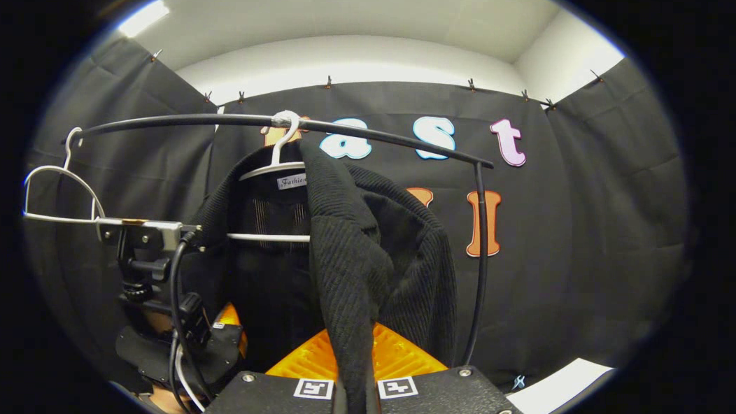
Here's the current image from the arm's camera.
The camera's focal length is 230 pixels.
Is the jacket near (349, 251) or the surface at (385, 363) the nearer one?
surface at (385, 363)

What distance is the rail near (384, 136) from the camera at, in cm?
34.8

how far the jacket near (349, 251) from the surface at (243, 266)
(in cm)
20.0

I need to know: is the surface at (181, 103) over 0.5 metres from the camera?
yes

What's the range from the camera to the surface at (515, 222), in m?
0.835

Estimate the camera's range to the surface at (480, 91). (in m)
0.915

